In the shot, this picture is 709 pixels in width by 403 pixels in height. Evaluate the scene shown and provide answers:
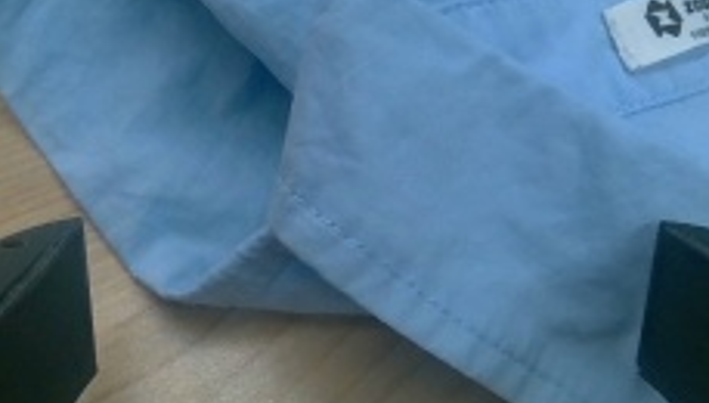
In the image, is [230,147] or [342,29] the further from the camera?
[230,147]

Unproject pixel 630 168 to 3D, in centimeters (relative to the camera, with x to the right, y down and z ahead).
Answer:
(3.7, -0.4, 9.2)

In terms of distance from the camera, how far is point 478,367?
0.090 m

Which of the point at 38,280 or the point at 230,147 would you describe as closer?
the point at 38,280

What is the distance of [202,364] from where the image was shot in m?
0.109

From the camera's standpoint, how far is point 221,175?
108mm

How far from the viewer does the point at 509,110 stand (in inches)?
3.53

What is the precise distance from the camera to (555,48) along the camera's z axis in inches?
4.27

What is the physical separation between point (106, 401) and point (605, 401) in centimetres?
7.4

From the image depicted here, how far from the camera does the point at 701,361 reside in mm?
82

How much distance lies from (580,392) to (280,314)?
5.0cm

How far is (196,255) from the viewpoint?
0.372 feet

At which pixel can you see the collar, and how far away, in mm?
(487, 261), 91 mm

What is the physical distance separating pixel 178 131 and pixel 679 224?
0.077 metres

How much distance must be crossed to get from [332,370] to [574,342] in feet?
0.129

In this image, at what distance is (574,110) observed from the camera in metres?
0.091

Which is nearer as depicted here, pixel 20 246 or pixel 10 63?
pixel 20 246

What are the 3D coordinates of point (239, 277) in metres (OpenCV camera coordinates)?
(-0.018, 0.012, 0.104)
